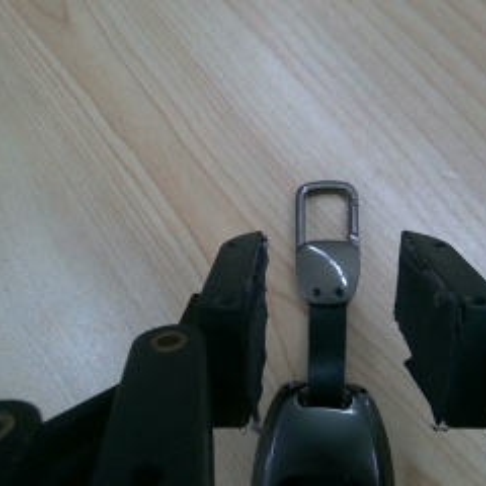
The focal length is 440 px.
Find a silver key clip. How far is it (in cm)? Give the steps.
Location: (327, 258)
Opposite edges: (328, 181), (328, 304)
Size in the image = 304 − 181 = 123 px
Actual size ≈ 4.3 cm
Depth = focal length × actual size ÷ size in the image = 440 × 4.3 ÷ 123 = 15.4 cm
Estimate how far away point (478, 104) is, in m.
0.16
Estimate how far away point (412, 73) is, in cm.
16.3
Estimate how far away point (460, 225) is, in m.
0.15
